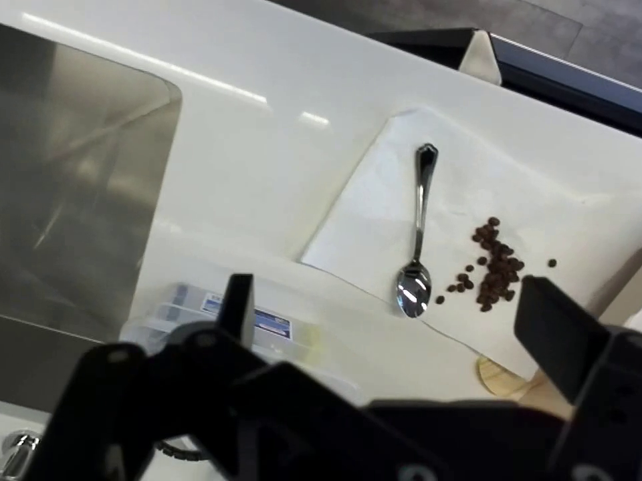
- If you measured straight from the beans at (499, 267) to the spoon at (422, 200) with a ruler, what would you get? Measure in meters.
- Around 0.104 meters.
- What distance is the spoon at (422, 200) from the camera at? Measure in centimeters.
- Around 45.9 centimeters.
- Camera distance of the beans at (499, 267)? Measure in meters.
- Around 0.485 meters.
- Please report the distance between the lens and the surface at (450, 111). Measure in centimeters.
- Around 43.2 centimeters.
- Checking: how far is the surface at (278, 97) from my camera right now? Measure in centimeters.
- Around 42.1 centimeters.
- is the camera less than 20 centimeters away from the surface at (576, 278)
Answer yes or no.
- No.
